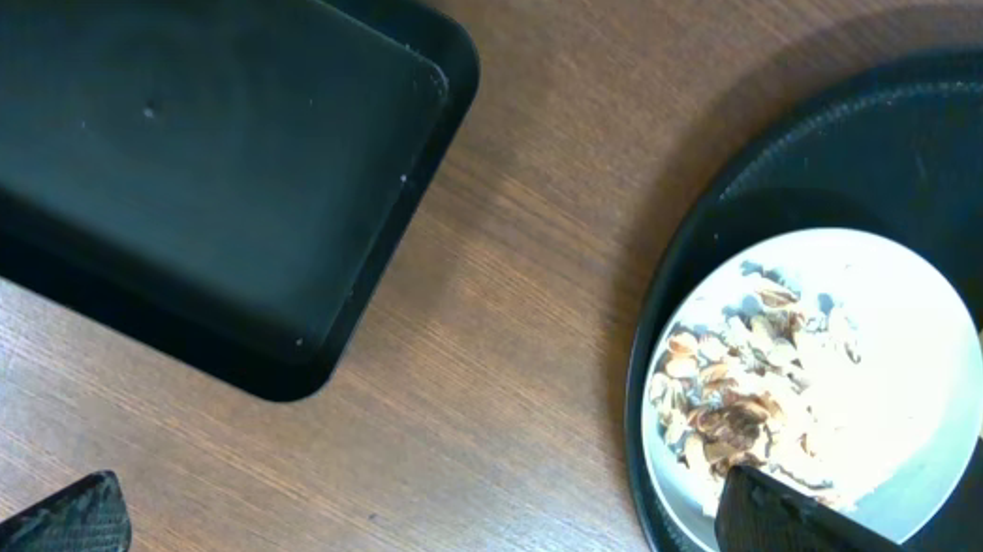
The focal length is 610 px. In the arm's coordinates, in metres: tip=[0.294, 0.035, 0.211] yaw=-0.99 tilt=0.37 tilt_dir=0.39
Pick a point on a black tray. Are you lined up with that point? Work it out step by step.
Black tray: pixel (149, 122)
Where the gripper would land: (394, 311)
Gap right in the picture ≈ -0.121 m
Gap up in the picture ≈ 0.095 m
Picture right, in the arm's axes = (cos(yaw), sin(yaw)) = (cos(-0.99), sin(-0.99)) = (0.549, -0.836)
Picture up, in the arm's axes = (-sin(yaw), cos(yaw)) = (0.836, 0.549)
Move = gap right × picture right + gap up × picture up = -0.121 × (0.549, -0.836) + 0.095 × (0.836, 0.549) = (0.013, 0.153) m
New position = tip + move = (0.294, 0.035) + (0.013, 0.153) = (0.307, 0.188) m
Distance to move = √(0.013² + 0.153²) = 0.154 m
Lined up (within 0.02 m)? 0.154 ≥ 0.02, so no
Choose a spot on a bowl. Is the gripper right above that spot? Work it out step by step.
Bowl: pixel (846, 269)
Where the gripper would land: (394, 311)
Gap right in the picture ≈ 0.241 m
Gap up in the picture ≈ 0.024 m
Picture right, in the arm's axes = (cos(yaw), sin(yaw)) = (cos(-0.99), sin(-0.99)) = (0.549, -0.836)
Picture up, in the arm's axes = (-sin(yaw), cos(yaw)) = (0.836, 0.549)
Move = gap right × picture right + gap up × picture up = 0.241 × (0.549, -0.836) + 0.024 × (0.836, 0.549) = (0.152, -0.188) m
New position = tip + move = (0.294, 0.035) + (0.152, -0.188) = (0.446, -0.153) m
Distance to move = √(0.152² + (-0.188)²) = 0.242 m
Lined up (within 0.02 m)? 0.242 ≥ 0.02, so no
